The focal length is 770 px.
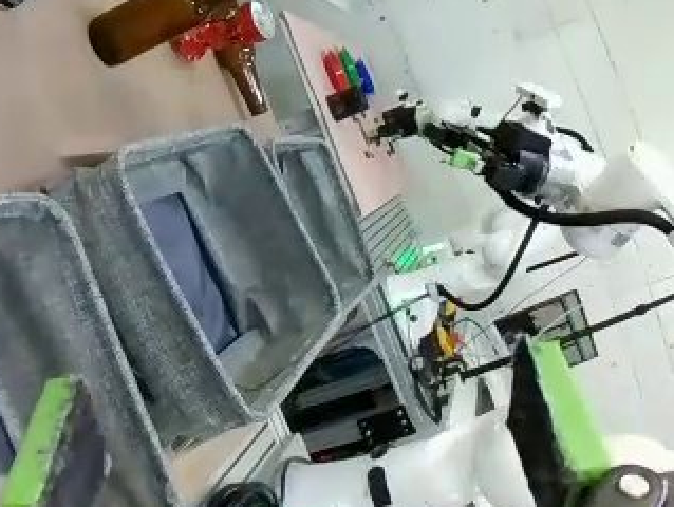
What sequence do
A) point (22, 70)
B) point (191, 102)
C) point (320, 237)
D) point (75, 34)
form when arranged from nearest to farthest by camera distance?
point (22, 70) → point (75, 34) → point (191, 102) → point (320, 237)

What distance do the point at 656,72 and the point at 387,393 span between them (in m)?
2.10

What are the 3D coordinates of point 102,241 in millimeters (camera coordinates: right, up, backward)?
(-159, 6, -504)

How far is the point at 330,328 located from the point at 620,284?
301.5cm

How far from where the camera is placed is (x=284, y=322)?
785 mm

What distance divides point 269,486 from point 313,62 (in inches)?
54.69

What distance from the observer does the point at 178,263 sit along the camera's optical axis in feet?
2.35

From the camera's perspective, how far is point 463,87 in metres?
3.54

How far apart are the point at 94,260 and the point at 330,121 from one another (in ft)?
5.12

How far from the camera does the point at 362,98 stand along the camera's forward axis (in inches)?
81.89

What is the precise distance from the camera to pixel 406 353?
6.905ft

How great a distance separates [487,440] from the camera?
953mm

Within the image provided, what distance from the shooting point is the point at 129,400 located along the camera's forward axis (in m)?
0.44

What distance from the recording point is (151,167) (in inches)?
27.08

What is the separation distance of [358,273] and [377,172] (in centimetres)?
127.0

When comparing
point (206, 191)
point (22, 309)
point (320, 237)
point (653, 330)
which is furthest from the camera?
point (653, 330)

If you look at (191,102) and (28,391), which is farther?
(191,102)

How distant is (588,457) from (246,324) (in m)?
0.69

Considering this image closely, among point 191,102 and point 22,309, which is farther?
point 191,102

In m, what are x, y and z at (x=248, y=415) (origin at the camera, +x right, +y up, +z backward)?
(-0.060, -0.112, -0.519)

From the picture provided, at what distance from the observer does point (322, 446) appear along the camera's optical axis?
7.076ft

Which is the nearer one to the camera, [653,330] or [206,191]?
[206,191]

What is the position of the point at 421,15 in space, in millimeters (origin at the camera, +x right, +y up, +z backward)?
(415, 1123, -3517)
